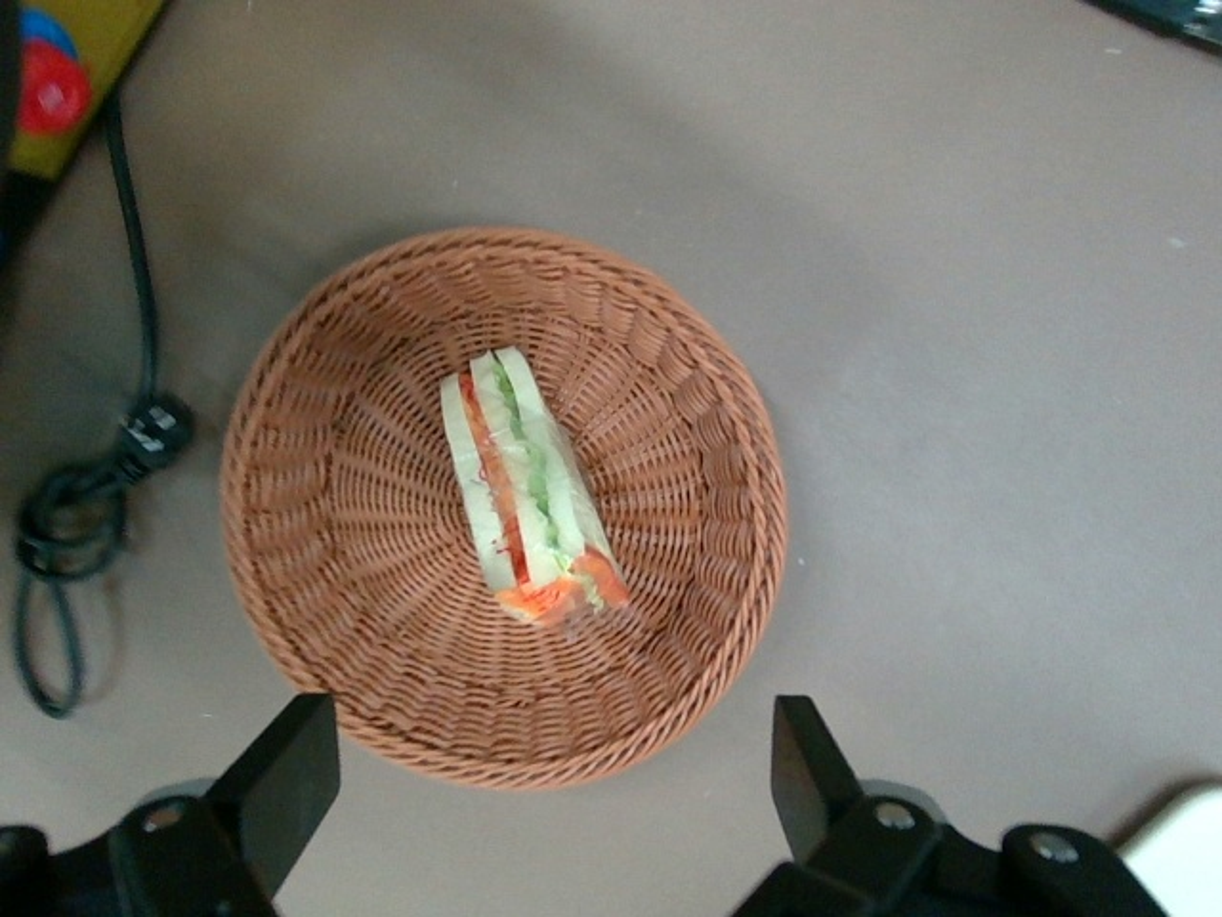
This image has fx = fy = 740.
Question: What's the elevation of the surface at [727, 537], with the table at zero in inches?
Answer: approximately 1.4 inches

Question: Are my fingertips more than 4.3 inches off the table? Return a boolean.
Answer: true

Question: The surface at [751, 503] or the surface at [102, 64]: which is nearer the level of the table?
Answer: the surface at [102, 64]

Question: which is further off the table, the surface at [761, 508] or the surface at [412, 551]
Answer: the surface at [761, 508]

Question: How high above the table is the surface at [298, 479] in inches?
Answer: approximately 1.1 inches

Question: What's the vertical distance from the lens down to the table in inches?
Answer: approximately 16.4 inches

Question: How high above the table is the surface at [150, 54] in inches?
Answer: approximately 0.0 inches

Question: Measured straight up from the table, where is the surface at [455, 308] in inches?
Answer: approximately 0.7 inches

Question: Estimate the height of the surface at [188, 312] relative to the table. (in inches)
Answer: approximately 0.0 inches

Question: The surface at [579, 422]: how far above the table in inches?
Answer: approximately 0.7 inches

